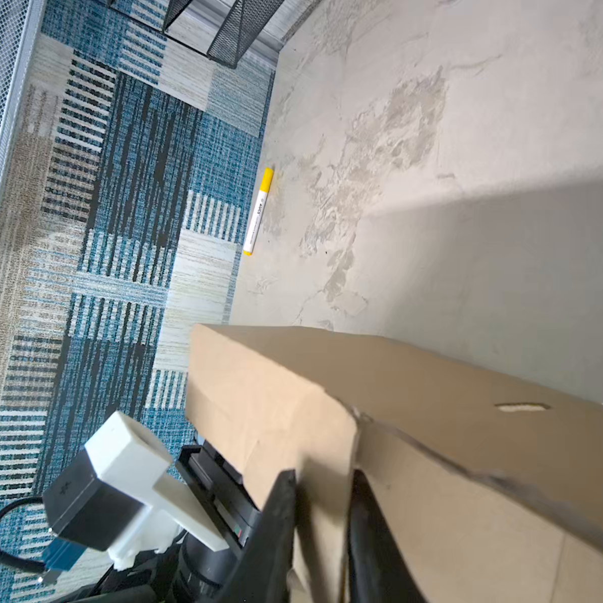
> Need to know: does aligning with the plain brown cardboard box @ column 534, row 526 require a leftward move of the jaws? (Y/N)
N
